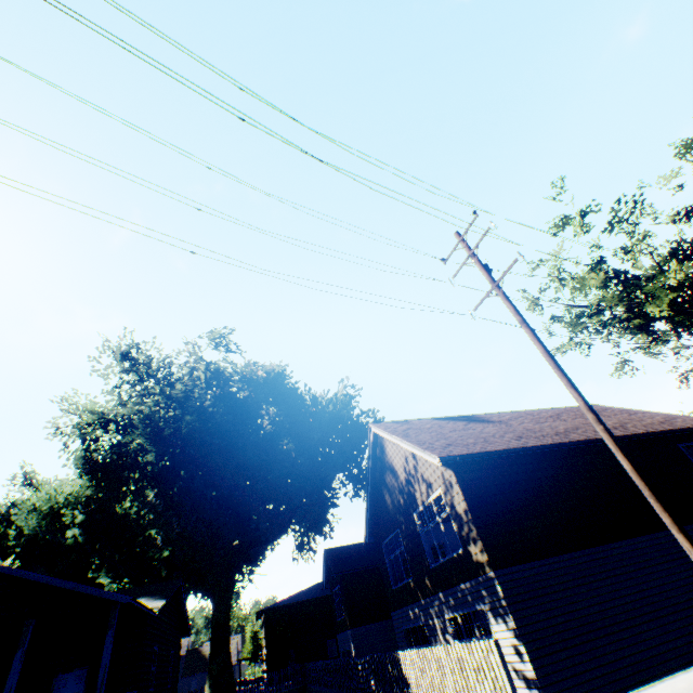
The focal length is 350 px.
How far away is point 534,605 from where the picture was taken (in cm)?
971

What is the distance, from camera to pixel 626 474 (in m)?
13.4

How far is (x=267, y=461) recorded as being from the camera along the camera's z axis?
3541 cm

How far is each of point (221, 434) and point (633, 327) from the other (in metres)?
32.4

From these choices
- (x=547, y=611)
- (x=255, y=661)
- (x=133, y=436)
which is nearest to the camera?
(x=547, y=611)

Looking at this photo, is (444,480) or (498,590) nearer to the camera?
(498,590)

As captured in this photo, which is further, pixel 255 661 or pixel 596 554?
pixel 255 661

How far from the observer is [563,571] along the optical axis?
10.5 meters

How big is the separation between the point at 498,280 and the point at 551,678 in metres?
10.5

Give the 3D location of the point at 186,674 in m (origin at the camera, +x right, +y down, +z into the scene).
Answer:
(-31.95, 65.52, 69.31)

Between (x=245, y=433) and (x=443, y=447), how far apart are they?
23198 millimetres

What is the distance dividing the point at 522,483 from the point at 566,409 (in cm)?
1173

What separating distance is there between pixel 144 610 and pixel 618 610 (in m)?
16.5

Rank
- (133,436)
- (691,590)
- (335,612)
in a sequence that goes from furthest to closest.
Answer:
1. (335,612)
2. (133,436)
3. (691,590)

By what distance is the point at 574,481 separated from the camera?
12.7 metres

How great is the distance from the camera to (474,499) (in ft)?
37.6

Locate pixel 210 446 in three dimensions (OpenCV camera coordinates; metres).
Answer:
(-11.89, 8.76, 30.31)

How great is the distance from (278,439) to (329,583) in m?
13.2

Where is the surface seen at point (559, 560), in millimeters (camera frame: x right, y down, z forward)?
(6568, 6601, 10695)

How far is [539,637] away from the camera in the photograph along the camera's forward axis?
9234 millimetres

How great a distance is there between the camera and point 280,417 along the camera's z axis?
34.2 meters

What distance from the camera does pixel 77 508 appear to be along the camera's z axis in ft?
85.0
